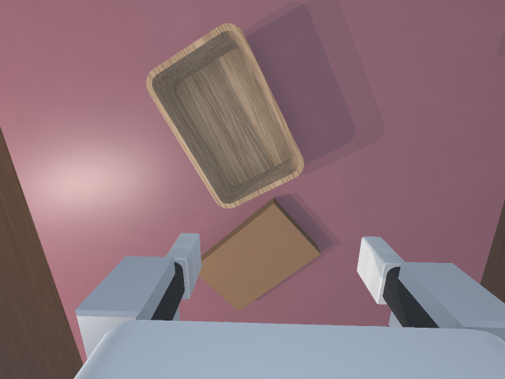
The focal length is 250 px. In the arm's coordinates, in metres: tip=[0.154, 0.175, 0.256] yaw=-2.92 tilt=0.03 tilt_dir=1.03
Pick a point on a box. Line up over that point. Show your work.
Box: pixel (257, 255)
Spot straight below the gripper: (269, 151)
Gap right in the image ≈ -0.014 m
Gap up in the image ≈ -0.173 m
Image right, in the arm's axes = (cos(yaw), sin(yaw)) = (cos(-2.92), sin(-2.92)) = (-0.976, -0.220)
Image up, in the arm's axes = (-sin(yaw), cos(yaw)) = (0.220, -0.976)
Move = gap right × image right + gap up × image up = -0.014 × (-0.976, -0.220) + (-0.173) × (0.220, -0.976) = (-0.024, 0.172) m
Goal = tip + move = (0.154, 0.175) + (-0.024, 0.172) = (0.130, 0.347) m
Distance to move = √((-0.024)² + 0.172²) = 0.174 m
Lined up before moving (within 0.02 m)? 0.174 ≥ 0.02, so no
